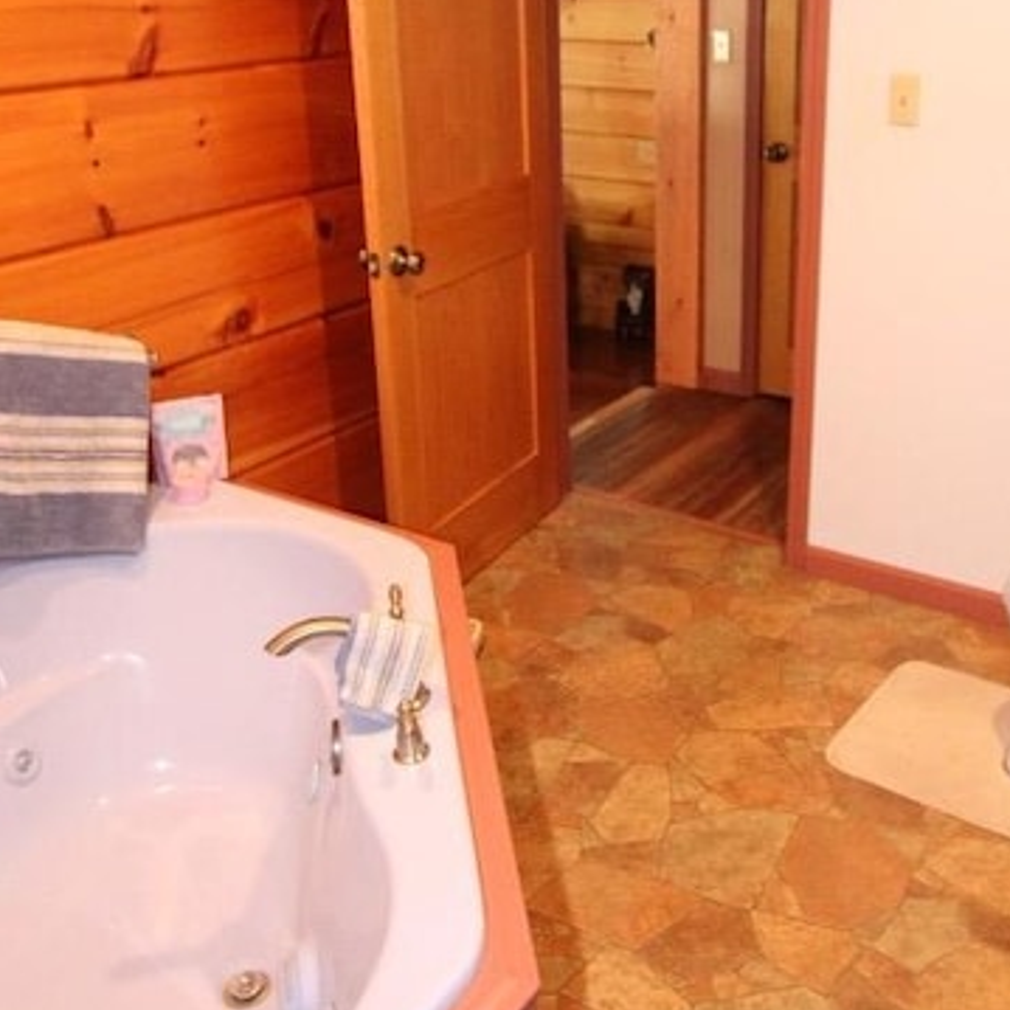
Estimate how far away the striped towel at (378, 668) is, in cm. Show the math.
Edge pixels: (382, 611), (382, 725)
True span ≈ 15.4 cm
Apparent span = 725 - 611 = 114 px
Focal length ≈ 1210 px
Distance = focal length × true span / apparent span = 1210 × 15.4 / 114 = 163.5 cm
